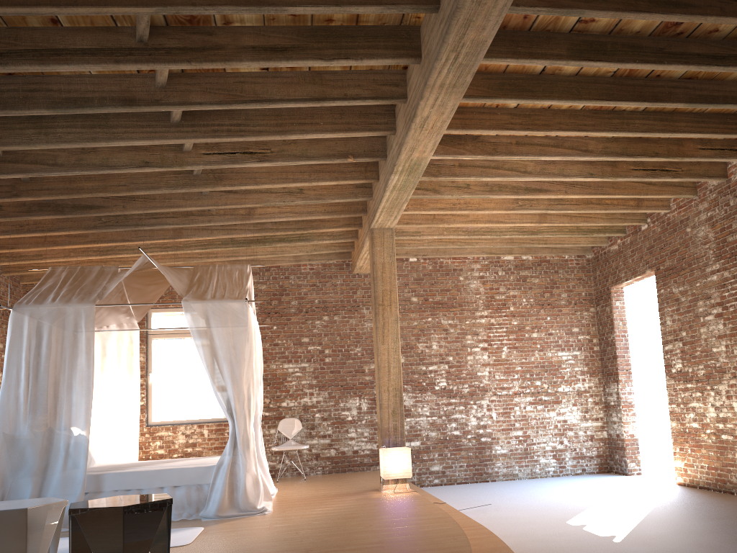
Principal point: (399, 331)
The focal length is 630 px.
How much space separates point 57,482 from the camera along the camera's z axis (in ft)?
19.2

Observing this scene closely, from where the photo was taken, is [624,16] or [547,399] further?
[547,399]

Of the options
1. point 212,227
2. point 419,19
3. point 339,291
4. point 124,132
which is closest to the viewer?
point 419,19

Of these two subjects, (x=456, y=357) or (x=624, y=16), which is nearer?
(x=624, y=16)

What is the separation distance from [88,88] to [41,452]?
3.33m

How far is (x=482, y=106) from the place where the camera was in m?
5.79

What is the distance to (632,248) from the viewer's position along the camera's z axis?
9.60m

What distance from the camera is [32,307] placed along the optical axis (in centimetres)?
609

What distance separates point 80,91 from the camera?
4.66m

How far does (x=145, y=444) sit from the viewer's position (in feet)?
30.9

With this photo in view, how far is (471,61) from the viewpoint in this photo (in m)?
4.10

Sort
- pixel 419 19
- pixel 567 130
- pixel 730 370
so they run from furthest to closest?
1. pixel 730 370
2. pixel 567 130
3. pixel 419 19

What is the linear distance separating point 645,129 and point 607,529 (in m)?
3.80

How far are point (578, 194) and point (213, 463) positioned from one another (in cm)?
524

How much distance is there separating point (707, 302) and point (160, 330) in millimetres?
7726

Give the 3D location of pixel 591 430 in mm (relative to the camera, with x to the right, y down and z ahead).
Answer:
(3199, 1643, 10561)

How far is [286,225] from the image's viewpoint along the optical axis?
834 centimetres

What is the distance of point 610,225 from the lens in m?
9.16

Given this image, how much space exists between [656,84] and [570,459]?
657cm

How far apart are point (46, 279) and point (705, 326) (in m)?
7.71

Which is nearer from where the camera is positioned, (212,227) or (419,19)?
(419,19)

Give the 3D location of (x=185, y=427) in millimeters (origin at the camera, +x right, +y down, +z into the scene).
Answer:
(-3222, 1441, 9540)

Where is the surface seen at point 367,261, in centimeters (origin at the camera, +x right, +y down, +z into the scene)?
(-49, -103, 938)
